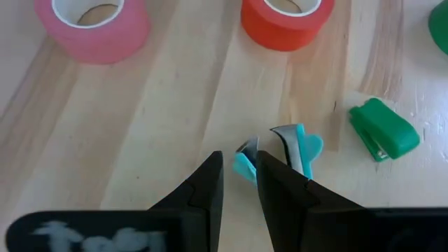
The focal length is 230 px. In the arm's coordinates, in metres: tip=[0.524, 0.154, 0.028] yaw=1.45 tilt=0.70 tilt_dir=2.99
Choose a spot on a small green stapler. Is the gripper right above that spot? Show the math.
Small green stapler: pixel (384, 129)
Where the gripper would land: (241, 170)
Offset right in the image ≈ 0.085 m
Offset up in the image ≈ 0.024 m
Image right, in the arm's axes = (cos(yaw), sin(yaw)) = (cos(1.45), sin(1.45)) = (0.121, 0.993)
Image up, in the arm's axes = (-sin(yaw), cos(yaw)) = (-0.993, 0.121)
Move = offset right × image right + offset up × image up = 0.085 × (0.121, 0.993) + 0.024 × (-0.993, 0.121) = (-0.014, 0.087) m
Target = tip + move = (0.524, 0.154) + (-0.014, 0.087) = (0.510, 0.241) m
Distance to move = √((-0.014)² + 0.087²) = 0.088 m
Lined up (within 0.02 m)? 0.088 ≥ 0.02, so no
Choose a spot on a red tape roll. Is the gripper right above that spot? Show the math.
Red tape roll: pixel (287, 20)
Where the gripper would land: (241, 170)
Offset right in the image ≈ 0.028 m
Offset up in the image ≈ 0.089 m
Image right, in the arm's axes = (cos(yaw), sin(yaw)) = (cos(1.45), sin(1.45)) = (0.121, 0.993)
Image up, in the arm's axes = (-sin(yaw), cos(yaw)) = (-0.993, 0.121)
Move = offset right × image right + offset up × image up = 0.028 × (0.121, 0.993) + 0.089 × (-0.993, 0.121) = (-0.085, 0.039) m
Target = tip + move = (0.524, 0.154) + (-0.085, 0.039) = (0.439, 0.193) m
Distance to move = √((-0.085)² + 0.039²) = 0.094 m
Lined up (within 0.02 m)? 0.094 ≥ 0.02, so no
